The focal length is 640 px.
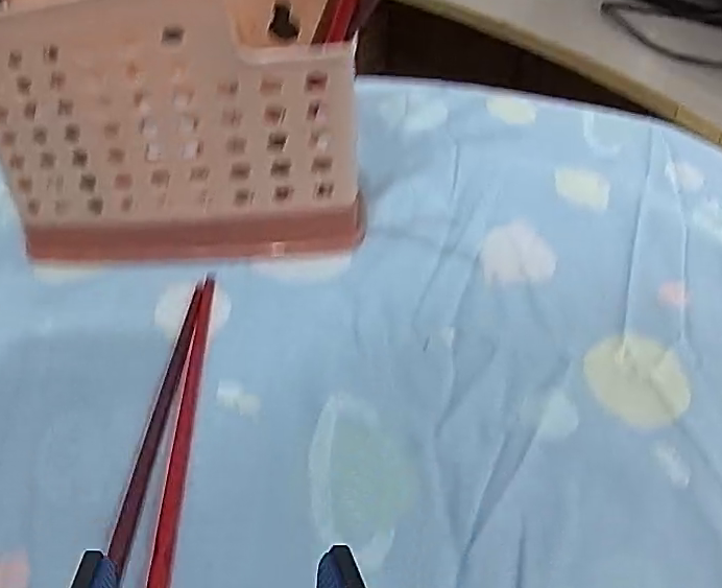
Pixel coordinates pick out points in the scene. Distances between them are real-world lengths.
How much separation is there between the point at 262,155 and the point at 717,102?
1.398 ft

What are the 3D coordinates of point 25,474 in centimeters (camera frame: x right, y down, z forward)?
(-12.8, 6.7, 21.7)

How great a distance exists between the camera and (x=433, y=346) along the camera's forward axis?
0.275m

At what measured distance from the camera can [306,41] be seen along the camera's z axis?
0.310m

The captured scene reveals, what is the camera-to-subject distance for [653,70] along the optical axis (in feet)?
1.720

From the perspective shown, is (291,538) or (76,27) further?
(76,27)

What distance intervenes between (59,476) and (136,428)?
0.117 feet

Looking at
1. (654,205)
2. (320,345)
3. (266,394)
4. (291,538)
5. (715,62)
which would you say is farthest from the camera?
(715,62)

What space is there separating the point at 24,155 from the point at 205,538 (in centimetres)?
20.8

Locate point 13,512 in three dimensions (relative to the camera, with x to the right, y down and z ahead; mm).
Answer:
(-127, 79, 204)

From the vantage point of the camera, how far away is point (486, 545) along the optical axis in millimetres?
205

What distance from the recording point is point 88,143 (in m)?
0.280

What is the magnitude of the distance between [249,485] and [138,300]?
0.119 metres

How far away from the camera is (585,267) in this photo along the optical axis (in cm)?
31.9

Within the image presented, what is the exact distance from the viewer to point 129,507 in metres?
0.209

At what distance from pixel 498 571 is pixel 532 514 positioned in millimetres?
26

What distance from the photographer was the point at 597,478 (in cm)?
22.4

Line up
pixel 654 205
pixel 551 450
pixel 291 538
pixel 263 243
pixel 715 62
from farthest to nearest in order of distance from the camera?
1. pixel 715 62
2. pixel 654 205
3. pixel 263 243
4. pixel 551 450
5. pixel 291 538

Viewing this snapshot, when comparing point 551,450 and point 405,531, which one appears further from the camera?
point 551,450

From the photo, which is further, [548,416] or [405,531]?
[548,416]

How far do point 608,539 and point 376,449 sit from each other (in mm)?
93

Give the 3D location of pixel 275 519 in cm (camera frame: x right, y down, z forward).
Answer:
(-2.8, 7.7, 21.1)

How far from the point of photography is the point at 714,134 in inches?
17.65
